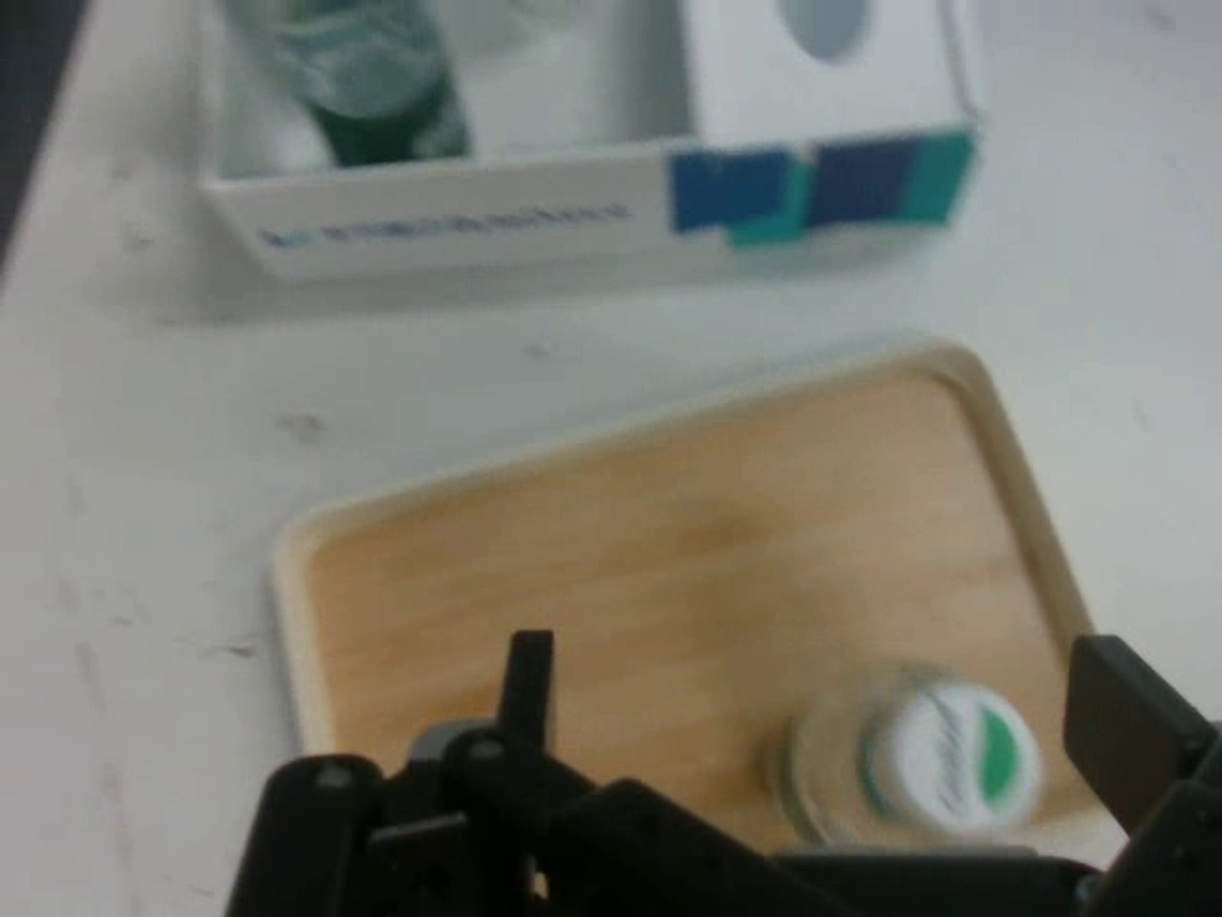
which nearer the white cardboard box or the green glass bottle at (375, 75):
the green glass bottle
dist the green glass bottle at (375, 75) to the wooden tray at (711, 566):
0.225 m
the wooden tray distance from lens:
0.465 m
